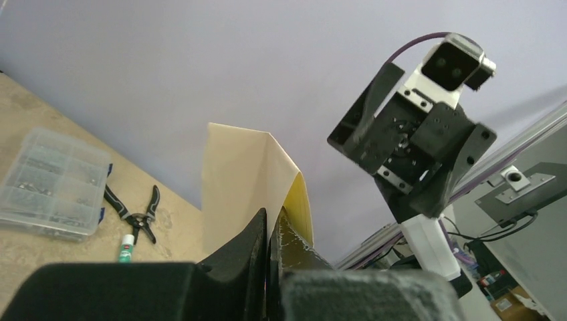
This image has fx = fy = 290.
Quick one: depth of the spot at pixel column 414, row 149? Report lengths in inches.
About 12.0 in

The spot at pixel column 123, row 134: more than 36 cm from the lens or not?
Yep

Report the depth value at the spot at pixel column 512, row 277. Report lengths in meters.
About 2.439 m

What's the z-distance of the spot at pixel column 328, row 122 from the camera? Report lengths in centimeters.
About 68.9 cm

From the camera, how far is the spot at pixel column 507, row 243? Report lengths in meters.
About 2.616 m

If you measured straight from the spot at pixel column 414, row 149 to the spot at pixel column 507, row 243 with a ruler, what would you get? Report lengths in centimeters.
About 308.0 cm

